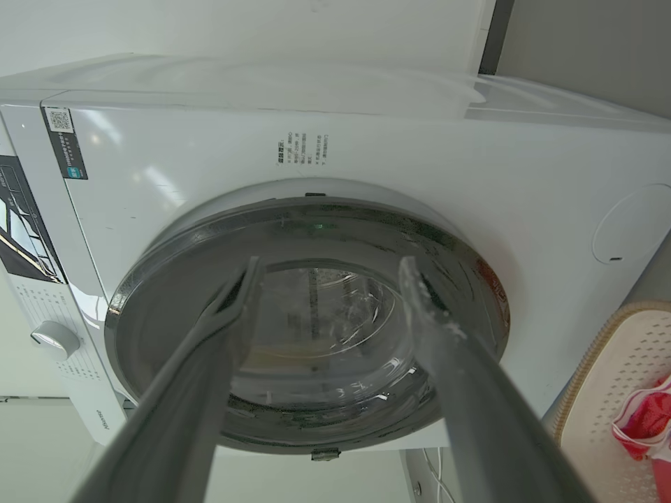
Looking through the camera, the basket at (622, 348) is about 16 in away.
Of point (615, 300) and point (538, 149), the camera is closer to point (538, 149).
Of point (54, 227) and point (613, 360), the one nearer the lens is point (54, 227).
